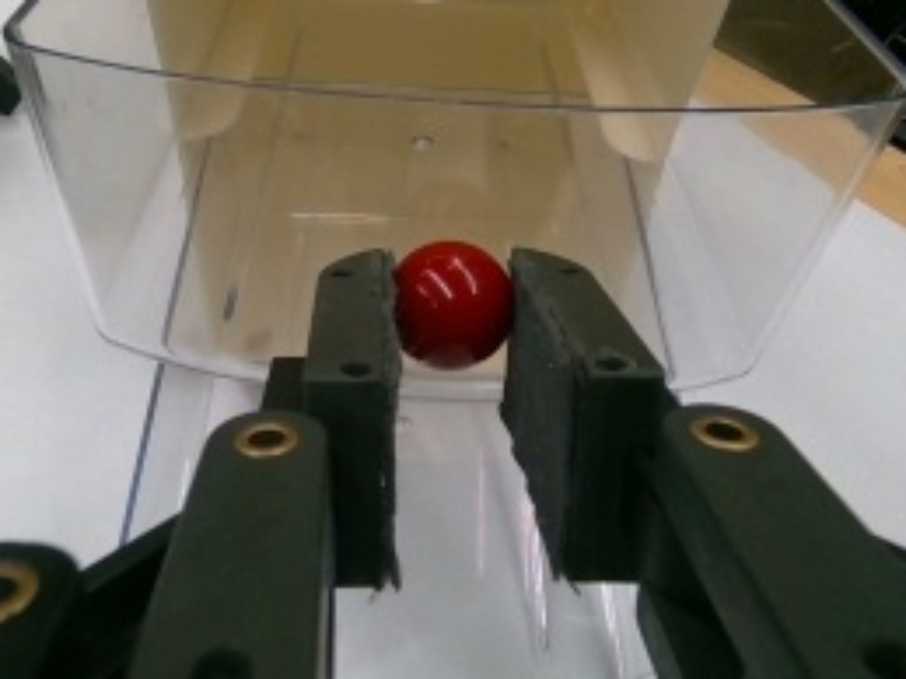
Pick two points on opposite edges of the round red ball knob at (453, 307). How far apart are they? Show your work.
True size ≈ 1.8 cm
Edge pixels: (453, 243), (453, 369)
Size in the image = 369 − 243 = 126 px
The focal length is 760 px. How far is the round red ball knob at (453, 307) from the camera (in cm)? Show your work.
Depth = focal length × true size ÷ size in the image = 760 × 1.8 ÷ 126 = 10.9 cm
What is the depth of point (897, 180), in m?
0.42
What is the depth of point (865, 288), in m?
0.32
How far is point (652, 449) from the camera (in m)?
0.07
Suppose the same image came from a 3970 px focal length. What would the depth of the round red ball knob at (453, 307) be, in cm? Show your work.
Depth = focal length × true size ÷ size in the image = 3970 × 1.8 ÷ 126 = 56.7 cm
